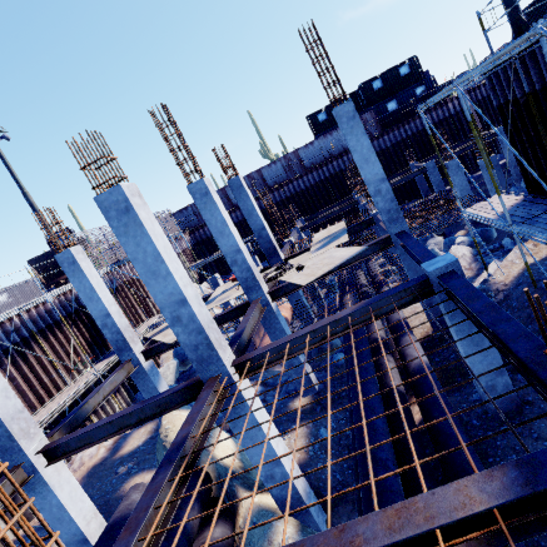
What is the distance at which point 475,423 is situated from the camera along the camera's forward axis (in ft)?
26.5

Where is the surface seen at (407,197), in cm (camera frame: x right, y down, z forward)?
(1229, -698, 3512)

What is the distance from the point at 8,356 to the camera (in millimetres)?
17226

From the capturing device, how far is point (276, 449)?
873 cm

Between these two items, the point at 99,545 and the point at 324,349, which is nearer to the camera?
the point at 99,545

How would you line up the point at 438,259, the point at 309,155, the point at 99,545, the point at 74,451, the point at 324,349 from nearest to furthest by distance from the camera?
the point at 438,259 < the point at 99,545 < the point at 74,451 < the point at 324,349 < the point at 309,155

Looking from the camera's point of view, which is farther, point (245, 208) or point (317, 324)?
point (245, 208)

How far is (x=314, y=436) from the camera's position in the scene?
12538mm

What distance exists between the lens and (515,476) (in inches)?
116

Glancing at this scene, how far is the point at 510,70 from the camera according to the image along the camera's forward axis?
9.59 meters

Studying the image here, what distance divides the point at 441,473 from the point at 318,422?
5822 mm

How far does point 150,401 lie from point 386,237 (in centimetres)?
795

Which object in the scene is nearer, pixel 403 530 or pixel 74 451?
pixel 403 530

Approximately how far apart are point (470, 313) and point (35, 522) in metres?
16.1

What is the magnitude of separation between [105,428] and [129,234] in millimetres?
4541

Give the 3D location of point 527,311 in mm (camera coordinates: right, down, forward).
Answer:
(6801, 997, 10085)

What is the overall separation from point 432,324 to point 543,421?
5481mm

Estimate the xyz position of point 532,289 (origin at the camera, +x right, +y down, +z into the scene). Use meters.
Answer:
(7.09, 0.44, 10.29)

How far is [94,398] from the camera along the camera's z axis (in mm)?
12284

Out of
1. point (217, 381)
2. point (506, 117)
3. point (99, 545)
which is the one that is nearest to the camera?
point (217, 381)

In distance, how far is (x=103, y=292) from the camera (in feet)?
46.5

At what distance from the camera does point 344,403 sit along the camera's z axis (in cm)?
1371

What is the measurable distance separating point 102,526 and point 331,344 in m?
9.56
